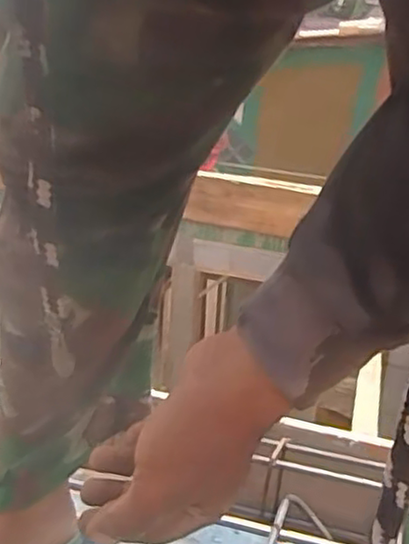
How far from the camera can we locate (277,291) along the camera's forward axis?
0.329m

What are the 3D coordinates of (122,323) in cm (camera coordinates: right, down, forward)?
(-7.7, 5.0, 62.9)

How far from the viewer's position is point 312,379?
0.324 m

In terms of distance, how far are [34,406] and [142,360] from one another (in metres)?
0.174

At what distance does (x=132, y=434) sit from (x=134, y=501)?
0.343ft

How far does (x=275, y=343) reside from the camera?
0.328 m

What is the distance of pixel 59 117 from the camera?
0.517 metres

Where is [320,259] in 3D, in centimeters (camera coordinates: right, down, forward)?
(5.4, -0.5, 31.1)

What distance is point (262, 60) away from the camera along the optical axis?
1.818 feet

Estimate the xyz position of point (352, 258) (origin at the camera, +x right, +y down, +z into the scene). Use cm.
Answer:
(6.7, -0.5, 30.5)

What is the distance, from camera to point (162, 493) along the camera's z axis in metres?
0.342

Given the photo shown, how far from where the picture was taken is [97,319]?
0.608 metres

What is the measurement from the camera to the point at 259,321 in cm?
33.4

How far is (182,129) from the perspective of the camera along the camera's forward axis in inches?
21.00

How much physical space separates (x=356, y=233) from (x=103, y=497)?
0.795ft
